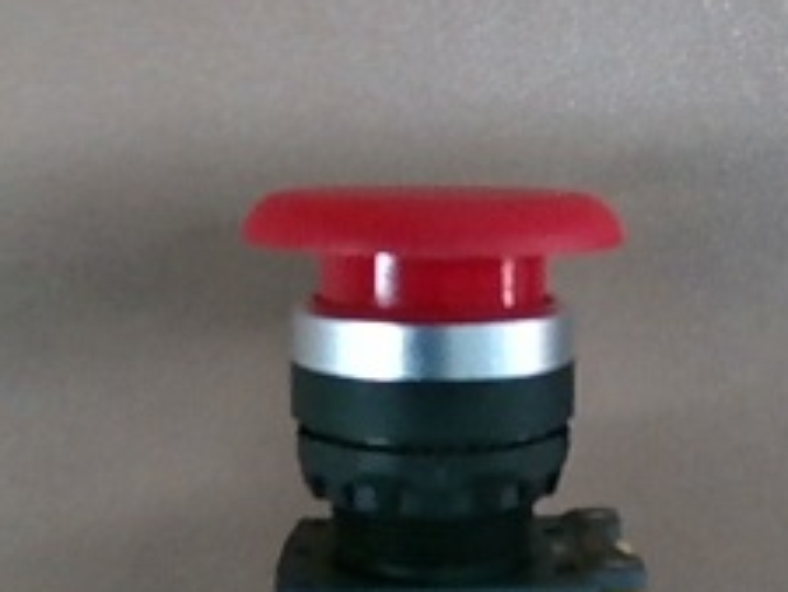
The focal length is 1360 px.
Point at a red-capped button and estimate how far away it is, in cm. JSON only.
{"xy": [415, 250], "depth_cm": 13.4}
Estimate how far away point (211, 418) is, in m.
0.197
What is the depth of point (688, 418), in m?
0.198
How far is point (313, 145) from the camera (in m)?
0.194
